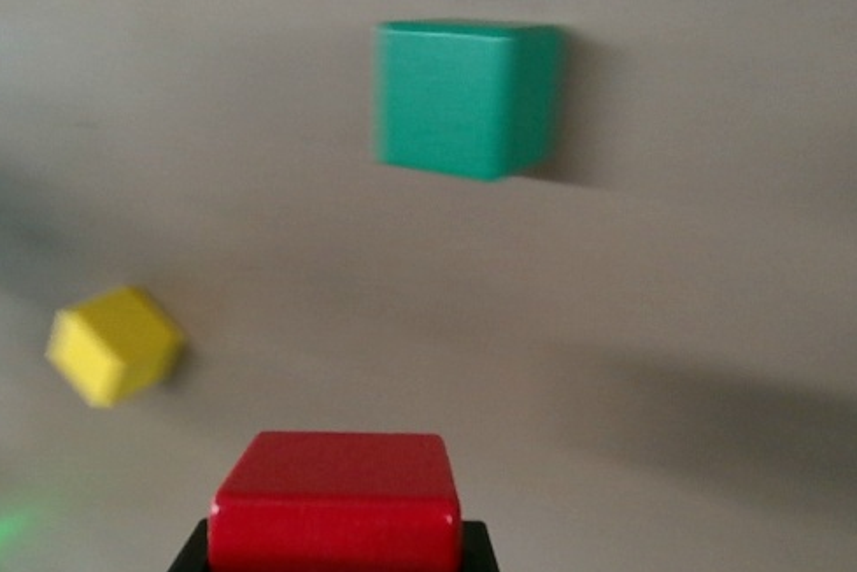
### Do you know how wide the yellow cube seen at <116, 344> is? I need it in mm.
Approx. 69 mm

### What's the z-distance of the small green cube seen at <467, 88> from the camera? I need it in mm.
Approx. 220 mm

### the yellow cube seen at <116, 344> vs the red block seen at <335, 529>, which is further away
The yellow cube

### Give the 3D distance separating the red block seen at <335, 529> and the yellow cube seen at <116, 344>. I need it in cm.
Approx. 30.5 cm

